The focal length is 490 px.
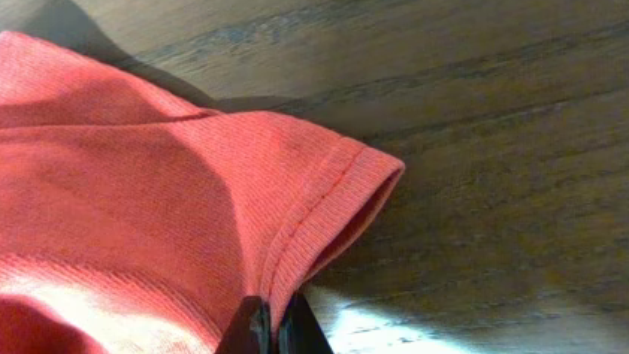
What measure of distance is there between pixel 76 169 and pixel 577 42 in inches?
4.20

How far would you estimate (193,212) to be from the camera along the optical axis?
10.8 cm

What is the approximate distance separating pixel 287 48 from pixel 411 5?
0.026 m

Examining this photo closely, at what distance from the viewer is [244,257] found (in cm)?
10.5

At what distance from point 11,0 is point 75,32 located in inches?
0.97

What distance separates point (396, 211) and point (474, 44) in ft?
0.115

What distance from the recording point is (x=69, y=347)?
0.114m

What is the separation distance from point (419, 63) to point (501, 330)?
54mm

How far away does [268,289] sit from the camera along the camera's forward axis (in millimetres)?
98

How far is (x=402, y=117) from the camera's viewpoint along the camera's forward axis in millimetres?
96

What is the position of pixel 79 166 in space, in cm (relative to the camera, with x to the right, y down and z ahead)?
(-5.6, -0.2, 11.1)

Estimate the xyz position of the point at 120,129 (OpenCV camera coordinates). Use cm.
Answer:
(-4.6, -1.1, 11.2)

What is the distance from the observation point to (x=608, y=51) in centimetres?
8.4

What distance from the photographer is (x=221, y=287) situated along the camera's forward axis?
0.345 feet

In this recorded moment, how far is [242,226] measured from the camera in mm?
106

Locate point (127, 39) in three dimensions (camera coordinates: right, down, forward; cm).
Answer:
(-4.6, -3.4, 11.3)

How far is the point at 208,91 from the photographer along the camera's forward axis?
0.357 ft
